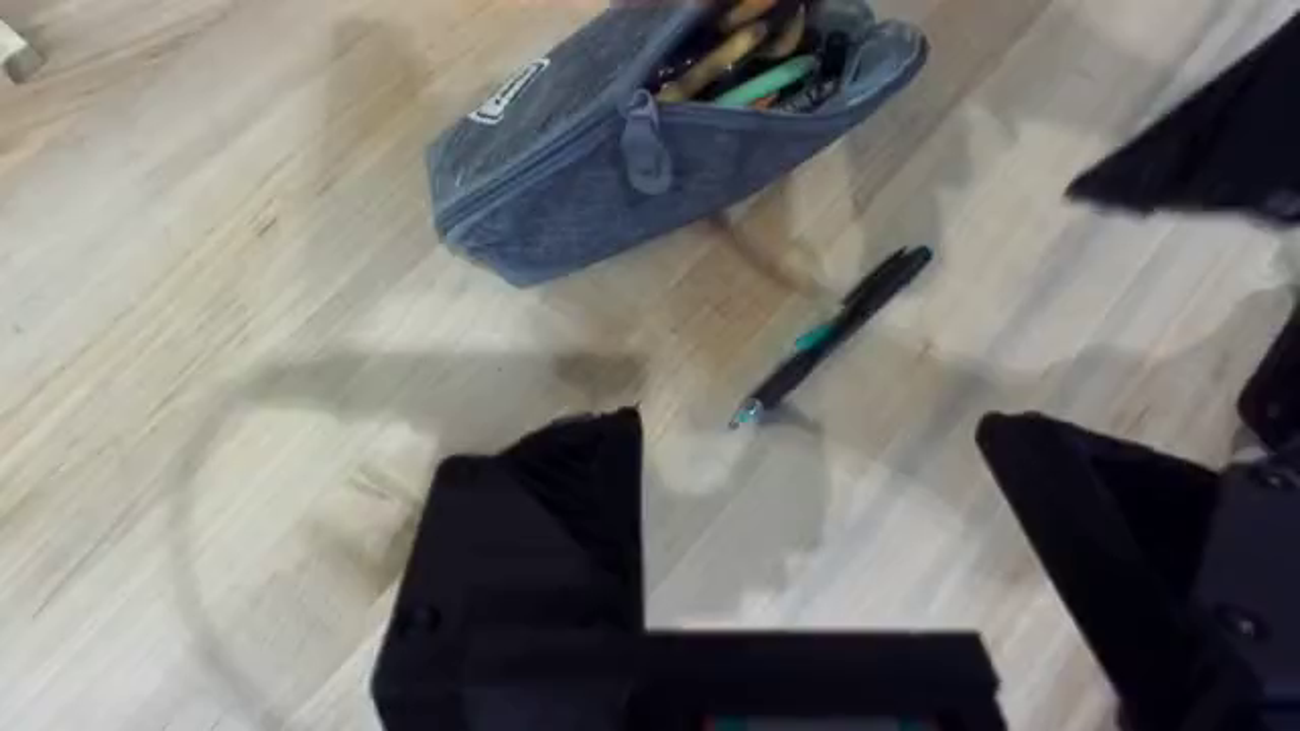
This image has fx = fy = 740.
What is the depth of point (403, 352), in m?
0.333
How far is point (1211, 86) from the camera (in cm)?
20.6
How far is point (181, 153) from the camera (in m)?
0.319
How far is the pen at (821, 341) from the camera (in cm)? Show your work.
Physical size ≈ 14.2 cm
Opposite edges: (730, 426), (923, 248)
Size in pixels = √((923 − 730)² + (426 − 248)²) = 263 px
Depth = focal length × physical size ÷ size in pixels = 740 × 14.2 ÷ 263 = 40.0 cm
